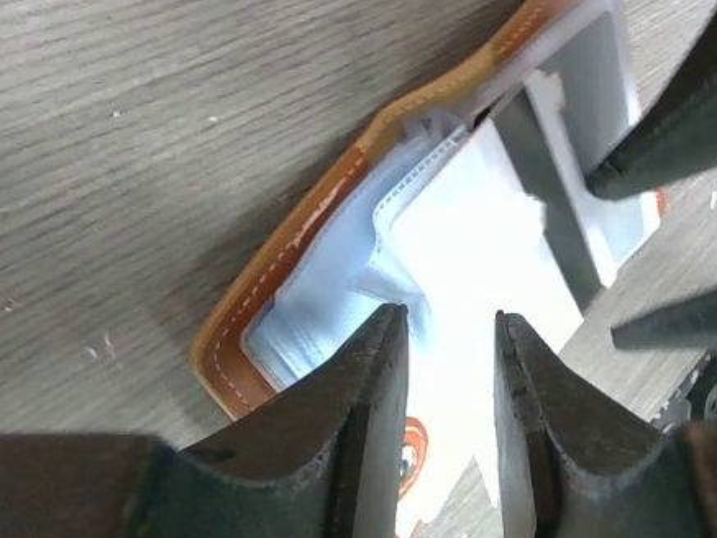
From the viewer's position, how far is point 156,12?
122mm

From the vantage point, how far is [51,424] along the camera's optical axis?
132 mm

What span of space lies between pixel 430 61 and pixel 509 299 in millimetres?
65

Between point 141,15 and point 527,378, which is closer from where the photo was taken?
point 527,378

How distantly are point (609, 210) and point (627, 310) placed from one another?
10.0 centimetres

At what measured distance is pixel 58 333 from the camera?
0.13 metres

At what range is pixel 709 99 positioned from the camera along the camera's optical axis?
144 millimetres

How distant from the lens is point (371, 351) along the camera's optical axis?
0.12m

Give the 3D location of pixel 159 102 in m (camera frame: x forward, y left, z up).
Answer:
(0.127, 0.034, 0.029)

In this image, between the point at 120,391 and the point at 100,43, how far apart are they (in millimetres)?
62

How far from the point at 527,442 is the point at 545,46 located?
0.12 metres

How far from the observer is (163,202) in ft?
0.44

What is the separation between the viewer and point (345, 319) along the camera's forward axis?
159 millimetres

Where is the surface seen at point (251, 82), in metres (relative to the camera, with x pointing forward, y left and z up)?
(0.137, 0.020, 0.036)

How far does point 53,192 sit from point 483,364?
11.3 cm

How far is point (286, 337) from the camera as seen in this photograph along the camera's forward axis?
15.4 cm

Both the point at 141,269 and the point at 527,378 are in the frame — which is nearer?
the point at 527,378

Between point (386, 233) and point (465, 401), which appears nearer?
point (386, 233)

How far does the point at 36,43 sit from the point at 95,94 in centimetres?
1.1

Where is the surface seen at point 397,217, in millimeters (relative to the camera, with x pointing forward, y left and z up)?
(155, -9, 11)

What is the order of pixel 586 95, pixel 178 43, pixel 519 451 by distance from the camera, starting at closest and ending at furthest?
pixel 519 451 → pixel 178 43 → pixel 586 95

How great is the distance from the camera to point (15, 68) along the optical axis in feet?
0.36

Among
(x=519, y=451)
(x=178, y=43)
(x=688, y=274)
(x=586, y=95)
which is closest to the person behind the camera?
(x=519, y=451)
